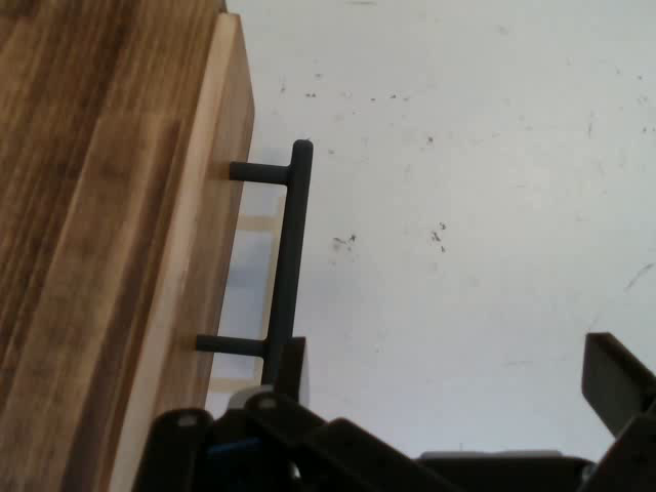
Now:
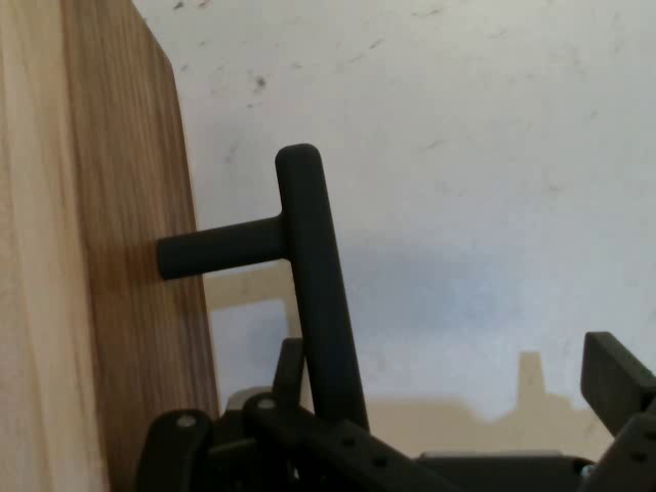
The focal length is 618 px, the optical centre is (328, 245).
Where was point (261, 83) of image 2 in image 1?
[432, 139]
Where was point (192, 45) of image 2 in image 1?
[398, 115]
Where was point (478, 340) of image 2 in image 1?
[528, 281]
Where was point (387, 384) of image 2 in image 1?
[475, 291]
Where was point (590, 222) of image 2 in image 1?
[597, 240]
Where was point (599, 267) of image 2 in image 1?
[598, 261]
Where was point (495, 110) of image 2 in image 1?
[555, 178]
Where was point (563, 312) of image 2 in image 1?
[576, 277]
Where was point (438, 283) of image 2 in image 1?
[511, 250]
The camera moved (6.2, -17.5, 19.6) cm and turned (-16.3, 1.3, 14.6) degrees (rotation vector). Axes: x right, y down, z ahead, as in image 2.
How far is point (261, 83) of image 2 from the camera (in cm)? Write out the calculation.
Match in image 1: (432, 139)
Lens distortion: small
Corrected for the turn = (432, 139) rotated by (16.3, -1.3, -14.6) degrees = (371, -79)
Parallax in y = -79 - 83 = -162 px
Pixels from centre = -79 - 245 = -324 px
Depth = (focal length × move down - pixels from centre × move ahead) / parallax = (618 × (-17.5) - (-324) × 19.6) / (-162) = (-10815 - (-6350.4)) / (-162) = -4464.6 / (-162) = 27.6 cm
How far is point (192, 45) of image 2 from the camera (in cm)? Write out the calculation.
Match in image 1: (398, 115)
Lens distortion: small
Corrected for the turn = (398, 115) rotated by (16.3, -1.3, -14.6) degrees = (328, -98)
Parallax in y = -98 - 45 = -143 px
Pixels from centre = -98 - 245 = -343 px
Depth = (focal length × move down - pixels from centre × move ahead) / parallax = (618 × (-17.5) - (-343) × 19.6) / (-143) = (-10815 - (-6722.8)) / (-143) = -4092.2 / (-143) = 28.6 cm
